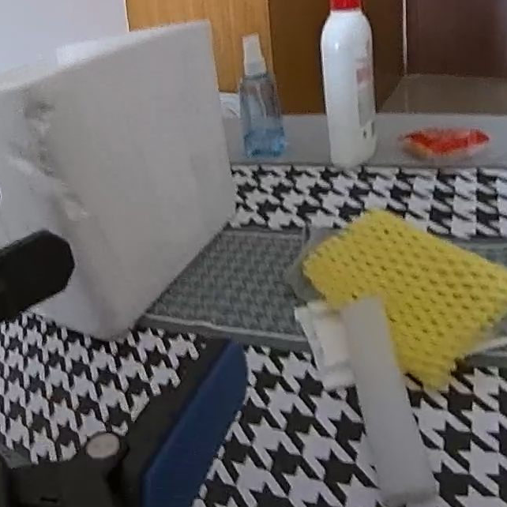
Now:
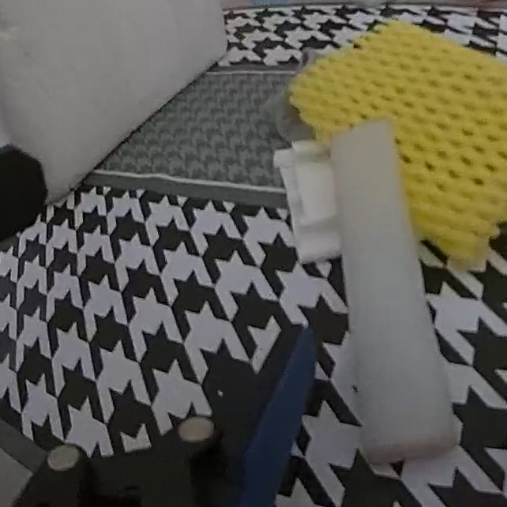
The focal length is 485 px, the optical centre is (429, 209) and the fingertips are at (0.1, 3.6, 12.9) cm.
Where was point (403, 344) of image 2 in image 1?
[399, 439]
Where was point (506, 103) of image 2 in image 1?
[457, 279]
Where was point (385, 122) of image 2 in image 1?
[378, 296]
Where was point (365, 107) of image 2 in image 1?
[360, 281]
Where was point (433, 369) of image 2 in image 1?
[419, 453]
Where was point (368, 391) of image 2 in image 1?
[380, 467]
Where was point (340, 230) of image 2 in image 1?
[353, 369]
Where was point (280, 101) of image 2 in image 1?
[295, 272]
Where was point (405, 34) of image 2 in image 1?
[384, 221]
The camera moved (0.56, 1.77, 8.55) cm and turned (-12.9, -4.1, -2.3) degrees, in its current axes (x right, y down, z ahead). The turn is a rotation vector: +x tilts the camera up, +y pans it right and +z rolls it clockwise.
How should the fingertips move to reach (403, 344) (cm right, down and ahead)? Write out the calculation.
Same point in image 1: (399, 439)
Lens distortion: too large to triangulate
Depth by eye ≈ 12.0 cm
Right of the camera = (x - centre x) * depth / focal length = (403 - 429) * 12.0 / 485 = -0.6 cm
Down from the camera = (y - centre y) * depth / focal length = (344 - 209) * 12.0 / 485 = 3.3 cm
From the fingertips = (right, down, depth) - fingertips = (-0.6, 3.3, 12.0) - (0.1, 3.6, 12.9) = (-0.7, -0.3, -0.9) cm
Would the fingertips close on that exact spot? yes
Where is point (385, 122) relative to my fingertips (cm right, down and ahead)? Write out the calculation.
Same point in image 1: (378, 296)
Lens distortion: too large to triangulate
Depth by eye ≈ 16.0 cm
Right of the camera = (x - centre x) * depth / focal length = (385 - 429) * 16.0 / 485 = -1.5 cm
Down from the camera = (y - centre y) * depth / focal length = (122 - 209) * 16.0 / 485 = -2.9 cm
From the fingertips = (right, down, depth) - fingertips = (-1.5, -2.9, 16.0) - (0.1, 3.6, 12.9) = (-1.6, -6.5, 3.1) cm
Would the fingertips close on that exact spot? no
